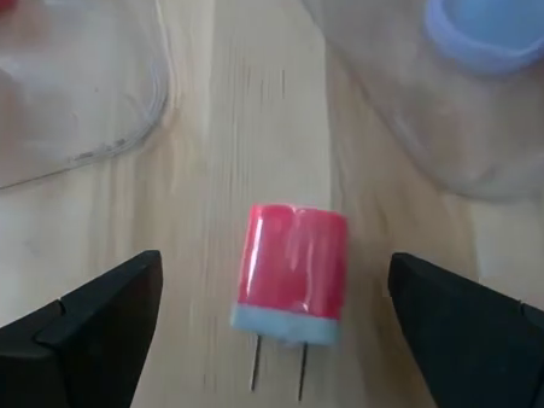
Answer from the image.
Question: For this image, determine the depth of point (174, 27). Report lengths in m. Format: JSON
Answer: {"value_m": 0.157}

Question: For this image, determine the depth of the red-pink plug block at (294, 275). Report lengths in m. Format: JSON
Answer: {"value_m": 0.104}

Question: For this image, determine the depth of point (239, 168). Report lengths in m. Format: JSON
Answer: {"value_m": 0.139}

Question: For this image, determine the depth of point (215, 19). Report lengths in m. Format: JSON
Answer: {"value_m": 0.156}

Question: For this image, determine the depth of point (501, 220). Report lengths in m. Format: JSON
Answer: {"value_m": 0.128}

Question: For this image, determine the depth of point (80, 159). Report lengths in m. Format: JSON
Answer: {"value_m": 0.145}

